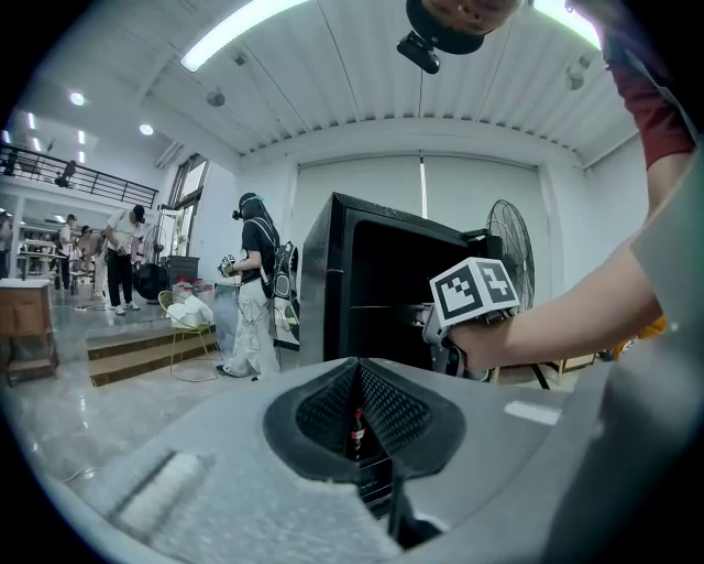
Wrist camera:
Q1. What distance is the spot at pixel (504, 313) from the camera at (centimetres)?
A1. around 16.0 centimetres

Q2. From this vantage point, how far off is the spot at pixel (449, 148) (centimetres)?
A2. around 159.1 centimetres

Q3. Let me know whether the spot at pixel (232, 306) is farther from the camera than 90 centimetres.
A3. yes

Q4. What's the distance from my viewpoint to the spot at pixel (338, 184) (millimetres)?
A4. around 2021 millimetres

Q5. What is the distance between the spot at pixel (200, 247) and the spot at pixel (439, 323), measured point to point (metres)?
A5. around 3.721 metres

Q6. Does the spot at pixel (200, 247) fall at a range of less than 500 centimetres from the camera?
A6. yes

